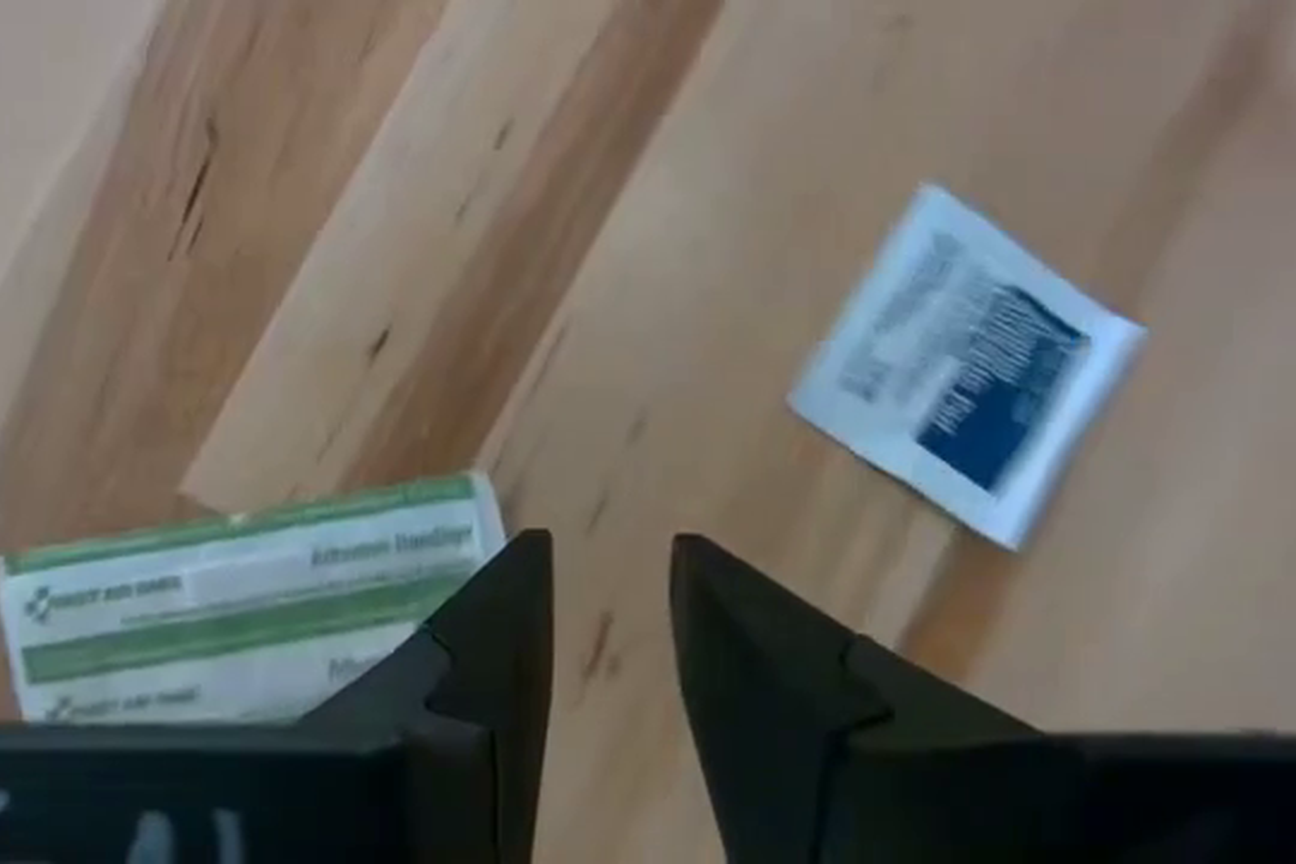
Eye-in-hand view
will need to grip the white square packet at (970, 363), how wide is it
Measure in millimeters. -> 57 millimeters
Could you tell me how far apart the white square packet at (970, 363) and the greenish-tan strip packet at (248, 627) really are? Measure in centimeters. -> 14.9 centimeters
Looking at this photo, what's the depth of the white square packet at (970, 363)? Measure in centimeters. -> 15.5 centimeters
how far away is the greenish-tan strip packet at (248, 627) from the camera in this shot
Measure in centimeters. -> 14.1 centimeters
